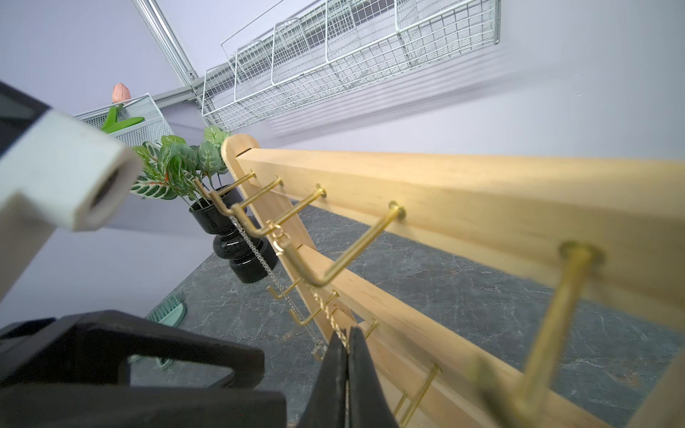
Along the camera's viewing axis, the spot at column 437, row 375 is 11.7 centimetres out.
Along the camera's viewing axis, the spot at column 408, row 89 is 47.9 centimetres out.
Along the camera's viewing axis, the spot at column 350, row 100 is 54.4 centimetres out.
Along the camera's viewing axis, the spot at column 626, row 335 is 23.8 centimetres out.
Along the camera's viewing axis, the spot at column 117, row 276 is 53.6 centimetres out.
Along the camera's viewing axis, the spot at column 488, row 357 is 10.7 centimetres out.
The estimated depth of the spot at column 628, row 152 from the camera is 38.0 centimetres.
